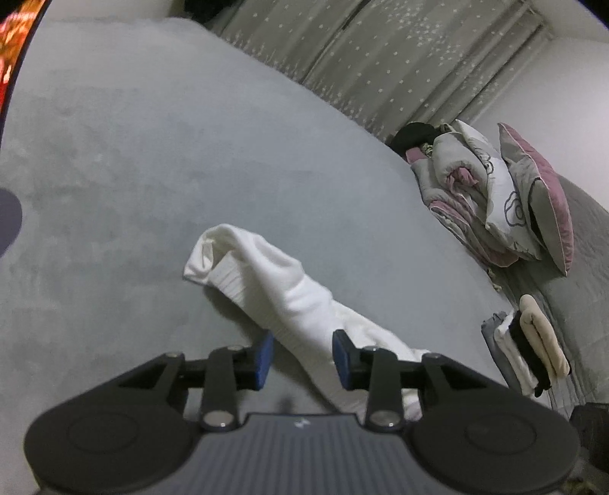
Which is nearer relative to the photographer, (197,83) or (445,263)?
(197,83)

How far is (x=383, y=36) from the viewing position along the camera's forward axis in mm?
1644

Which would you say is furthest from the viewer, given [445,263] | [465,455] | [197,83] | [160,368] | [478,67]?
[478,67]

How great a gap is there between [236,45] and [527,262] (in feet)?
8.290

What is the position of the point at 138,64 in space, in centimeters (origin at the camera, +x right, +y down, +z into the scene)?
(-33.4, -40.9, 39.1)

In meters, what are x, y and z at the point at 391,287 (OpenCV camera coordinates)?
(0.122, 0.029, 0.383)

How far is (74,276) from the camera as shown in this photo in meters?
0.141

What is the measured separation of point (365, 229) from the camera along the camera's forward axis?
45.8cm

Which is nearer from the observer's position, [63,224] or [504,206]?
[63,224]

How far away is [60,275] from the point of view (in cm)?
13.4

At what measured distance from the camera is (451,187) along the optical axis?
0.908 metres

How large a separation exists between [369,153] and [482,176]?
43.9 centimetres

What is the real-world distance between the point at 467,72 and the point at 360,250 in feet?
7.919

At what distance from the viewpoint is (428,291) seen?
1.506 feet

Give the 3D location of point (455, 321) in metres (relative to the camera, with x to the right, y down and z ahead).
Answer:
(0.279, 0.101, 0.461)

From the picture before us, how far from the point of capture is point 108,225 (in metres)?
0.180

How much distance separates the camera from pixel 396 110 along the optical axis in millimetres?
2044

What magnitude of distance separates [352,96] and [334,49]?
0.438 meters

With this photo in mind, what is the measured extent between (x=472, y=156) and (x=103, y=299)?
1179 millimetres

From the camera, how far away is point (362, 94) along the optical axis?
199.4cm

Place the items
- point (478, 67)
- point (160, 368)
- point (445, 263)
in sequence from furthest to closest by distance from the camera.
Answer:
point (478, 67) → point (445, 263) → point (160, 368)

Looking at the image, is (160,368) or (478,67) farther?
(478,67)

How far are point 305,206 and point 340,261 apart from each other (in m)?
0.096
